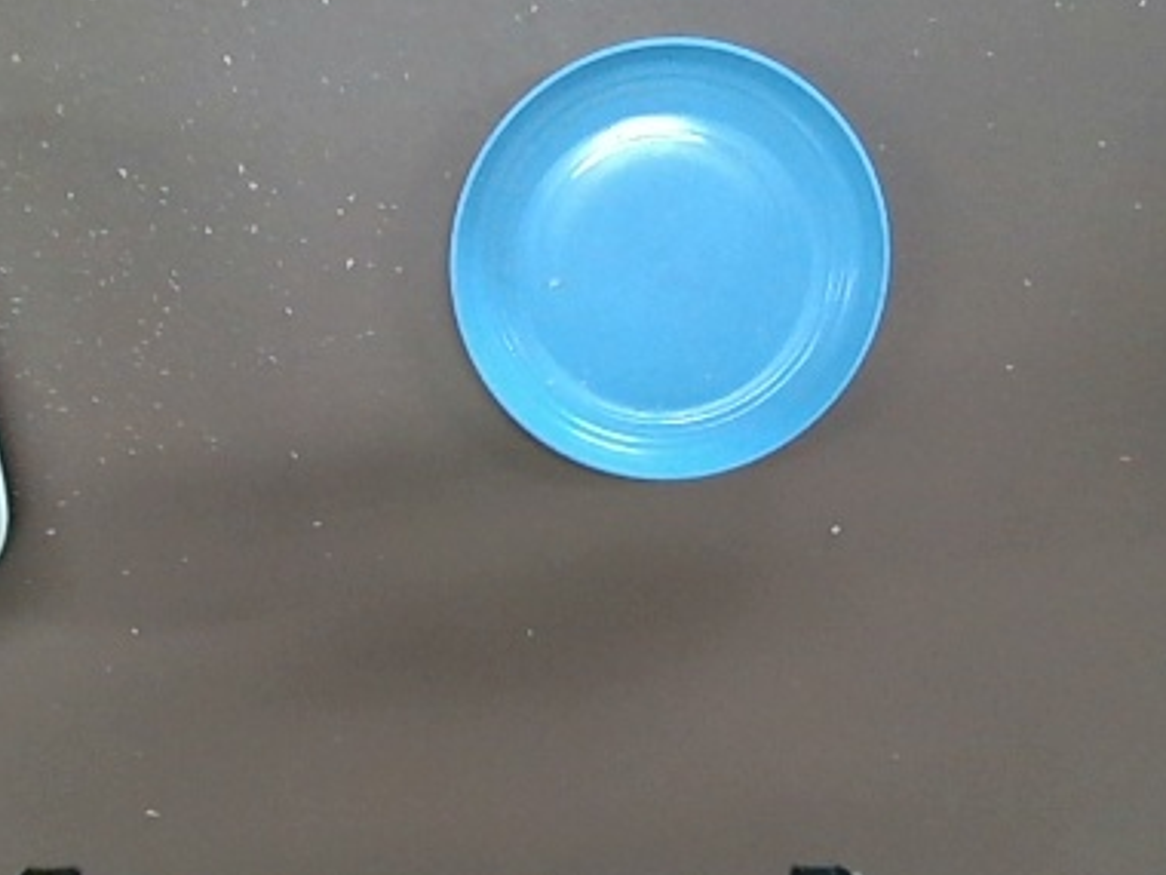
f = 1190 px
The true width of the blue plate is 0.20 metres.
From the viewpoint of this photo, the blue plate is 0.54 metres away.
